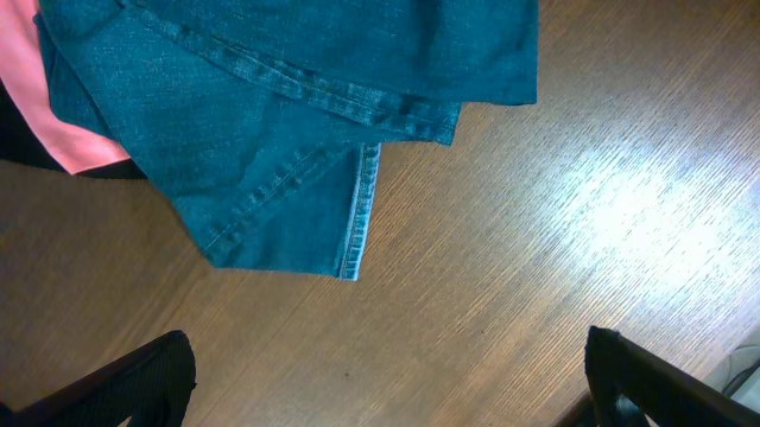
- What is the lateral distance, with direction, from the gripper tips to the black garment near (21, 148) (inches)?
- left by 8.7 inches
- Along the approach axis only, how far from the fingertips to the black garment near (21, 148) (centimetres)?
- 15.8 centimetres
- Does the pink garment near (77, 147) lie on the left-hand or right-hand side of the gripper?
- left
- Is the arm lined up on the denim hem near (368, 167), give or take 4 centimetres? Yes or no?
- yes
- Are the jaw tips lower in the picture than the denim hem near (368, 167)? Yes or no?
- yes
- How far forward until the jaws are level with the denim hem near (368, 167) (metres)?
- 0.196 metres
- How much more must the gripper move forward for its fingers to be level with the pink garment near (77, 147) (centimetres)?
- 15.7 centimetres
